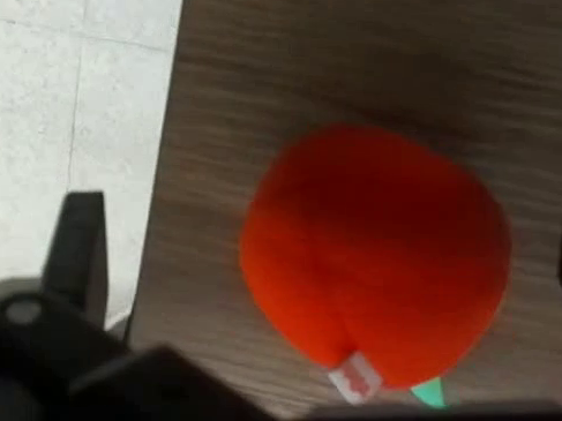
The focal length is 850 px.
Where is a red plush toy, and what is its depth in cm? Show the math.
Position in the image: (373, 230)
Edge pixels: (278, 157), (471, 346)
Span in the image = sqrt((471 - 278)^2 + (346 - 157)^2) = 270 px
Actual span: about 5.0 cm
Depth = focal length * actual span / span in the image = 850 * 5.0 / 270 = 15.7 cm
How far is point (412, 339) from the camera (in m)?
0.15
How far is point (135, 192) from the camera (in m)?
0.94
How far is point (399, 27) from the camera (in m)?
0.18
